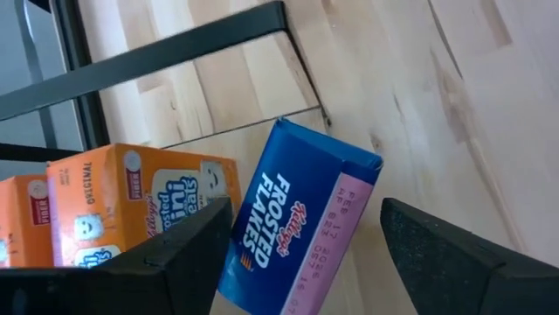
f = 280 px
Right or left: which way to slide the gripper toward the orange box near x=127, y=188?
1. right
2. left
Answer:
2
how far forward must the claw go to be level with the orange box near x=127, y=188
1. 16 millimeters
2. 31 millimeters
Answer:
1
